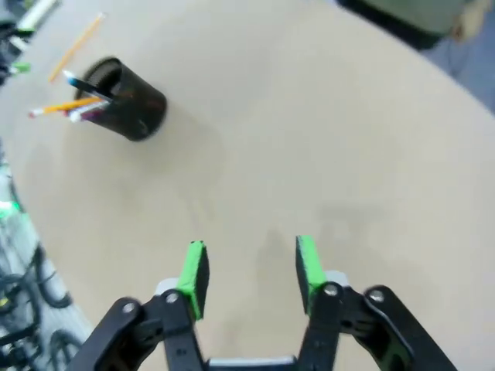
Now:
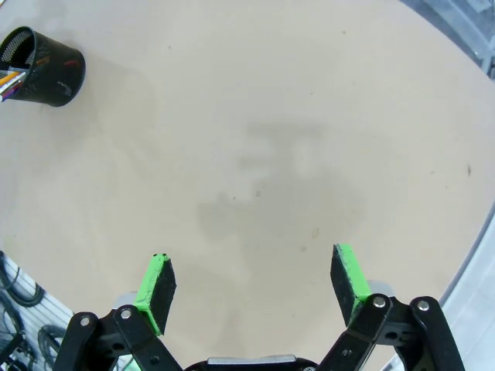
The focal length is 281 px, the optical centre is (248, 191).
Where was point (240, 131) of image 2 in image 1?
[298, 209]
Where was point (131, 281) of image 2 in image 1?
hidden
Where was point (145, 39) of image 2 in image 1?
[226, 100]
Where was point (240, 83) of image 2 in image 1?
[308, 162]
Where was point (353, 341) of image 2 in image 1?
on the gripper
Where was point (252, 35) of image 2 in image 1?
[328, 116]
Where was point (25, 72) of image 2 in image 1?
[107, 100]
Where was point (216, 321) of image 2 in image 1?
out of view
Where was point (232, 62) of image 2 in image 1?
[304, 141]
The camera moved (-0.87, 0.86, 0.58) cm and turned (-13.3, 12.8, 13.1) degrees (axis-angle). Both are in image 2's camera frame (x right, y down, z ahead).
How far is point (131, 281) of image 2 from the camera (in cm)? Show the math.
In image 1: hidden, so can't triangulate
Estimated depth ≈ 32.0 cm
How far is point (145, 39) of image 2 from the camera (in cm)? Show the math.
In image 1: (226, 100)
Lens distortion: too large to triangulate
Estimated depth ≈ 27.8 cm
